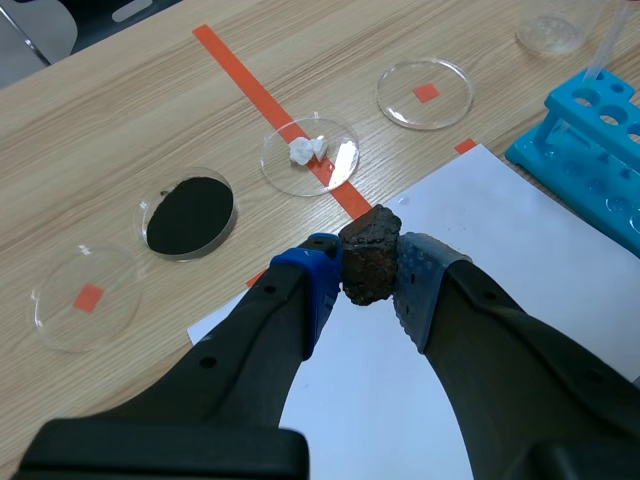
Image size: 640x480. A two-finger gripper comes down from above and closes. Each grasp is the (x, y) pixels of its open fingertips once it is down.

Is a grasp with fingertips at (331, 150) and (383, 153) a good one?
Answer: No

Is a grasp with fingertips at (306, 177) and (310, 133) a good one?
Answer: Yes

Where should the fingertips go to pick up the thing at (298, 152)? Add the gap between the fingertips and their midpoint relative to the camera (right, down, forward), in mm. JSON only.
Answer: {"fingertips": [[304, 176], [311, 135]], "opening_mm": 47, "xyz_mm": [-14, -84, 360]}

